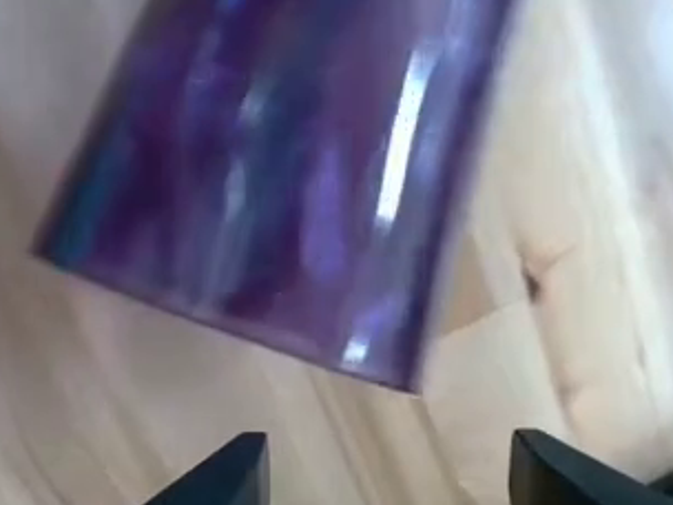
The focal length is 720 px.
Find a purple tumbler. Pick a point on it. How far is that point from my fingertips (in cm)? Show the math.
Where the fingertips would meet: pixel (402, 461), depth ≈ 10.9 cm
Purple tumbler: pixel (319, 38), depth ≈ 18.7 cm
Forward = object depth − fingertip depth = 18.7 − 10.9 = 7.8 cm
Right of the fingertips ≈ -1.4 cm
Down from the fingertips ≈ -9.7 cm
Distance = √(forward² + right² + down²) = √(7.8² + (-1.4)² + (-9.7)²) = 12.5 cm
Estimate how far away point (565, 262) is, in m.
0.23
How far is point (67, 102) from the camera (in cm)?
18.4
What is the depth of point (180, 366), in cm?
20.6
